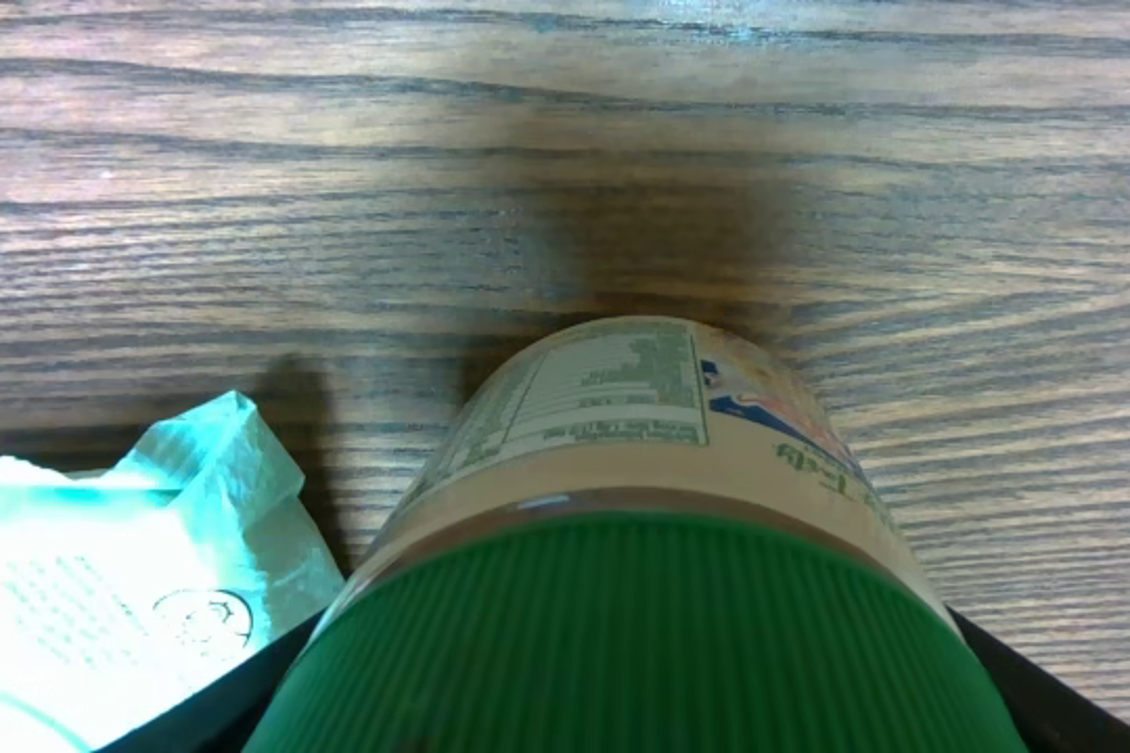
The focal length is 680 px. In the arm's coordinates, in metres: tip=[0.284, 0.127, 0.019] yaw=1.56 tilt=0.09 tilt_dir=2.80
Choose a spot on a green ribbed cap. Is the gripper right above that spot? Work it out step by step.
Green ribbed cap: pixel (612, 630)
Going straight down, the gripper lands at: (646, 517)
Offset right in the image: about -0.004 m
Offset up in the image: about 0.028 m (as if seen from straight overhead; perspective puts the point's pixel below the landing spot)
Image right, in the arm's axes = (cos(yaw), sin(yaw)) = (cos(1.56), sin(1.56)) = (0.011, 1.000)
Image up, in the arm's axes = (-sin(yaw), cos(yaw)) = (-1.000, 0.011)
Move = offset right * image right + offset up * image up = -0.004 * (0.011, 1.000) + 0.028 * (-1.000, 0.011) = (-0.028, -0.004) m
Target = tip + move = (0.284, 0.127) + (-0.028, -0.004) = (0.256, 0.123) m
Length of the move = sqrt((-0.028)^2 + (-0.004)^2) = 0.028 m
Lined up (within 0.02 m)? 0.028 >= 0.02, so no
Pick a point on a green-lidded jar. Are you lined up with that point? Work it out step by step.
Green-lidded jar: pixel (637, 586)
Going straight down, the gripper lands at: (646, 517)
Offset right in the image: about -0.002 m
Offset up in the image: about 0.029 m (as if seen from straight overhead; perspective puts the point's pixel below the landing spot)
Image right, in the arm's axes = (cos(yaw), sin(yaw)) = (cos(1.56), sin(1.56)) = (0.011, 1.000)
Image up, in the arm's axes = (-sin(yaw), cos(yaw)) = (-1.000, 0.011)
Move = offset right * image right + offset up * image up = -0.002 * (0.011, 1.000) + 0.029 * (-1.000, 0.011) = (-0.029, -0.002) m
Target = tip + move = (0.284, 0.127) + (-0.029, -0.002) = (0.255, 0.125) m
Length of the move = sqrt((-0.029)^2 + (-0.002)^2) = 0.029 m
Lined up (within 0.02 m)? 0.029 >= 0.02, so no
